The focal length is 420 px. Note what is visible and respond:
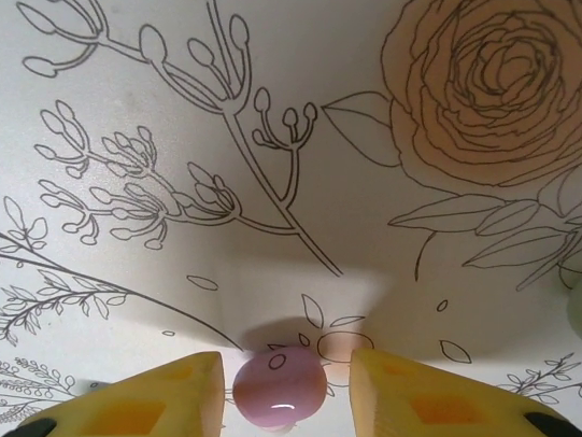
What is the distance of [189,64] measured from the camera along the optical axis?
6.4 cm

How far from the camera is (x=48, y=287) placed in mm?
95

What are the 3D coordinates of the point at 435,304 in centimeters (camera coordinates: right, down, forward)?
(3.0, 1.8, 8.7)

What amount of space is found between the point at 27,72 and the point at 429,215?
0.073 metres

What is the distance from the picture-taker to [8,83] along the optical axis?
0.068 meters

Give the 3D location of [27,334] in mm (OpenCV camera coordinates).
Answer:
(-67, 29, 105)

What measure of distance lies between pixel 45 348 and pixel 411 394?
91 mm

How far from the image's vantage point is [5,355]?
11.0cm

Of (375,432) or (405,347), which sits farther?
(405,347)

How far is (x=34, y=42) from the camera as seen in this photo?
0.064 m

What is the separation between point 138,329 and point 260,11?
0.076 metres

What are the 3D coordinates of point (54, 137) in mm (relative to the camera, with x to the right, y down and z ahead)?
(-42, -15, 73)

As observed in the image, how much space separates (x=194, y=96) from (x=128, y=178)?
0.021 meters

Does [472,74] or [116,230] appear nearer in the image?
[472,74]

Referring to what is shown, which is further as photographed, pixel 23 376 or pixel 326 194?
pixel 23 376

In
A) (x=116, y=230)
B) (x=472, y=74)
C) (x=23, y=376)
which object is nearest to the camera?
(x=472, y=74)

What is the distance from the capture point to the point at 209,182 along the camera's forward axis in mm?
76

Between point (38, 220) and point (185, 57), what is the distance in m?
0.048

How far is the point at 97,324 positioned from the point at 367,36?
87mm

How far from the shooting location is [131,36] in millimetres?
63

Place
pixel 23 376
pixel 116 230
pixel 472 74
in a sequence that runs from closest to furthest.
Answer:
pixel 472 74 → pixel 116 230 → pixel 23 376

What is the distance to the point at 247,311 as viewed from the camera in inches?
3.66

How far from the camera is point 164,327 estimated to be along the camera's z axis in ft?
0.323
